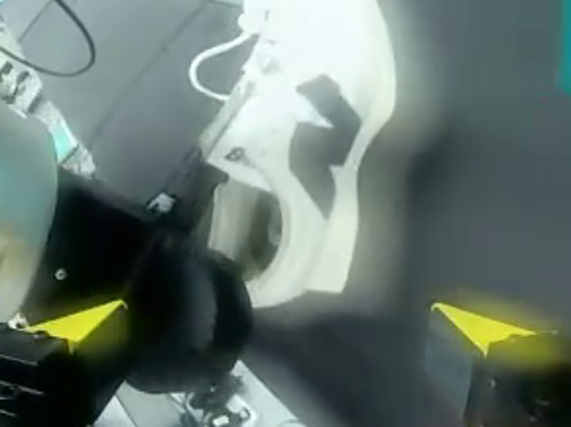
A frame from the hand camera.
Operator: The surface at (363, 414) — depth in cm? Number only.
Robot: 31.9
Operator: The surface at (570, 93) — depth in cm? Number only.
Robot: 32.2
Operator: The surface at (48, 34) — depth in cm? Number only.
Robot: 116.3
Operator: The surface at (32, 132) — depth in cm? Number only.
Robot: 12.4
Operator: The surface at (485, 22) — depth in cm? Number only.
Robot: 39.5
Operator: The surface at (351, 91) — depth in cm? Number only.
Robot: 27.7
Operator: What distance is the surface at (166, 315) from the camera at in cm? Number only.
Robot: 16.2
